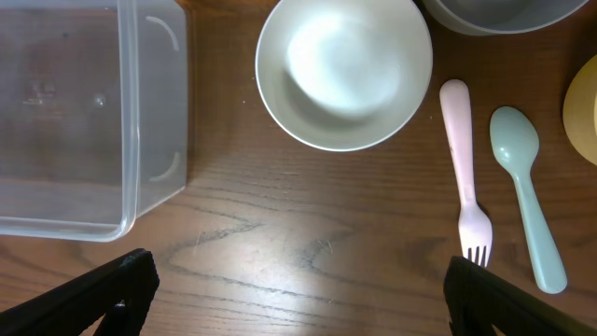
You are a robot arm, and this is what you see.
The hand-frame displacement from the fingertips to the container near 94,51 is 18.3 cm left, 5.3 cm up and 21.6 cm forward.
For the fingers to line up with the pink fork near 476,233, the hand should shift 14.9 cm right.
The lateral correction needed for the pale green spoon near 515,138 is to the right.
Ignoring sideways offset, the pale green spoon near 515,138 is ahead of the fingertips along the gripper's pointing direction by 15.2 cm.
The distance from the fingertips to the white bowl near 345,57 is 20.0 cm.
The forward offset of the pink fork near 476,233 from the gripper's fingertips along the tool axis is 13.3 cm.
